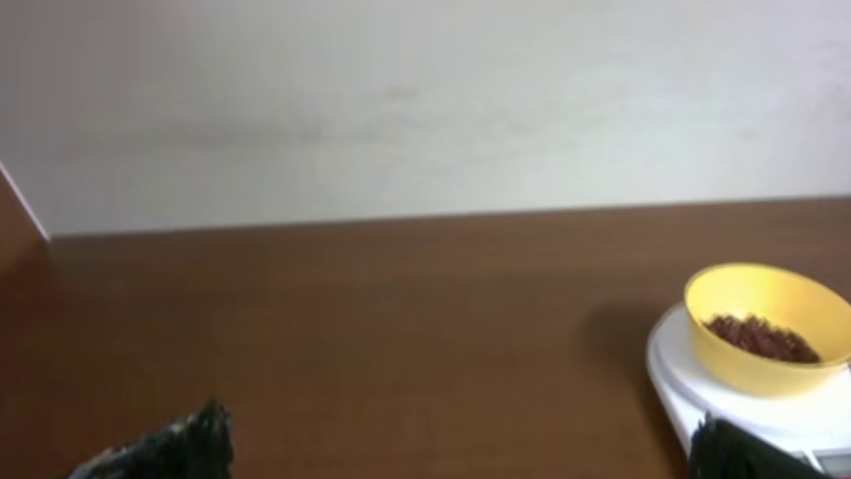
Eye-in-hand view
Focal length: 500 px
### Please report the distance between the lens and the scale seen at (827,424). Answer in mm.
350mm

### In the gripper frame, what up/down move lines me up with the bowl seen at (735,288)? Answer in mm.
down 131mm

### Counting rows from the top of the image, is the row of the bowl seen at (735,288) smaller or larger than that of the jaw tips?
smaller

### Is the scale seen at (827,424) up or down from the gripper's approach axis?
down

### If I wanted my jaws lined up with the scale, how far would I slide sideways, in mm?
right 255mm

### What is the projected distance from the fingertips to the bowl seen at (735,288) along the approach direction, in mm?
298mm

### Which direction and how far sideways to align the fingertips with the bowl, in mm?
right 226mm

